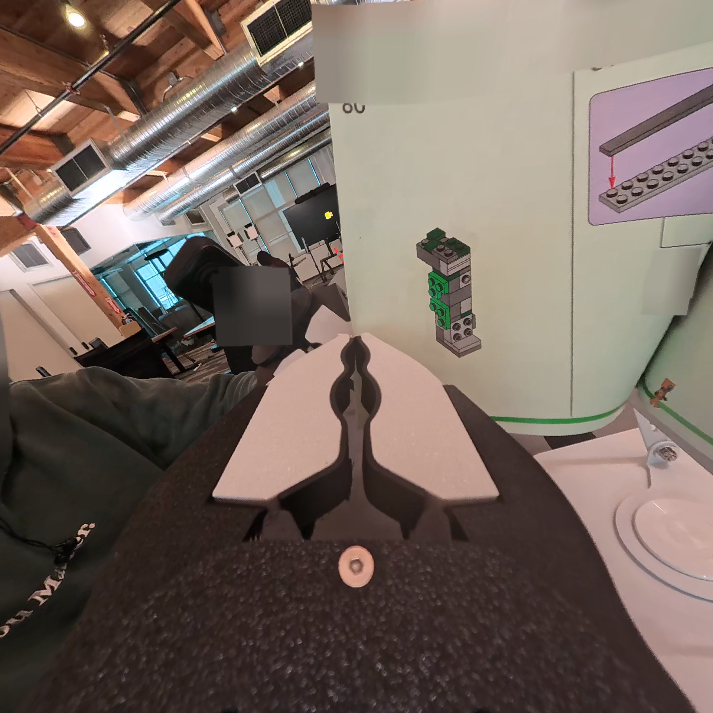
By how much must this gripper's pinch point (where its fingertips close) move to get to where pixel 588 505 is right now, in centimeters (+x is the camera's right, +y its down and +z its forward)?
(21.8, 14.9, 13.7)

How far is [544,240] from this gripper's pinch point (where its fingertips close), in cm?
8.9

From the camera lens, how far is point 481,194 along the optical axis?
12.2 centimetres

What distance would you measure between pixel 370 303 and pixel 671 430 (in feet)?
0.498

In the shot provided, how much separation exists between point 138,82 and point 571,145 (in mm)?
5357

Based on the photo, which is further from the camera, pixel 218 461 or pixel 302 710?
pixel 218 461

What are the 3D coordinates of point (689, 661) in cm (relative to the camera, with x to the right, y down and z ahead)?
(20.7, 19.0, 18.6)

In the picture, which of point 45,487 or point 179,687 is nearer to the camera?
point 179,687

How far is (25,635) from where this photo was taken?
296 millimetres

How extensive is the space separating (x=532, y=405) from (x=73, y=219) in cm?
607.1

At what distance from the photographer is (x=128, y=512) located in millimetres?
424

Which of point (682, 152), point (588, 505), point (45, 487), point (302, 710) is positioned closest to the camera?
point (302, 710)

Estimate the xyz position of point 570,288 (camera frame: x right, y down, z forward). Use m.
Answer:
(0.089, -0.028, 0.125)

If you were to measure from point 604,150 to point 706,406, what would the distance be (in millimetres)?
114

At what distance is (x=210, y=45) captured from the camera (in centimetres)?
301.8

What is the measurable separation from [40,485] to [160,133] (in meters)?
4.248

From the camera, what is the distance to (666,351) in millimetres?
147

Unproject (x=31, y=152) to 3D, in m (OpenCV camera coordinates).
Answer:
(-3.769, -2.372, 3.472)

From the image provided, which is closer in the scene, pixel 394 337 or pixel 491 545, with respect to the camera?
pixel 491 545

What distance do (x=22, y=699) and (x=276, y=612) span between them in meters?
0.464

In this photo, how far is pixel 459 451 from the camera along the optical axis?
7.4 cm

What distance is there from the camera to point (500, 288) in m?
0.131

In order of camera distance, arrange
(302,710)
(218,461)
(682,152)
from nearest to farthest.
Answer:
(302,710), (218,461), (682,152)

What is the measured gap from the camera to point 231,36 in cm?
333.5

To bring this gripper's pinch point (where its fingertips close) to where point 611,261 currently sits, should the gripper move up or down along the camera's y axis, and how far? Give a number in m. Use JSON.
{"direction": "up", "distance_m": 0.029}

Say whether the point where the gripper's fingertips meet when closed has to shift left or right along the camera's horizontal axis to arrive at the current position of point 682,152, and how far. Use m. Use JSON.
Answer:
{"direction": "right", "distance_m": 0.114}

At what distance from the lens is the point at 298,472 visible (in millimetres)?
69
